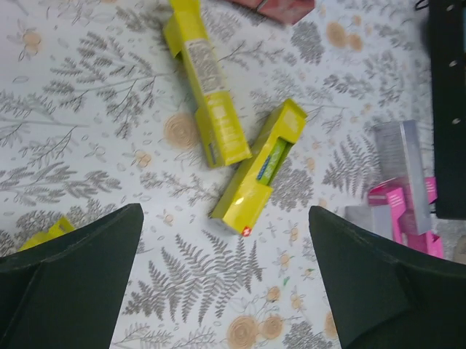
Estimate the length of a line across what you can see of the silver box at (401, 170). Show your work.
Actual size ≈ 16.6 cm
Opposite edges: (394, 122), (412, 233)
Apparent size = √((412 − 394)² + (233 − 122)²) = 112 px
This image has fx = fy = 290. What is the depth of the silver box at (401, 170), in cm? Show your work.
Distance from the camera = focal length × actual size / apparent size = 290 × 16.6 / 112 = 43.0 cm
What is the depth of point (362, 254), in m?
0.090
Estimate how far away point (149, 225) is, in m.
0.286
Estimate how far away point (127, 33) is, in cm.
28.8
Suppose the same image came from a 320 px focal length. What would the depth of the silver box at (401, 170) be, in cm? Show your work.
Distance from the camera = focal length × actual size / apparent size = 320 × 16.6 / 112 = 47.4 cm
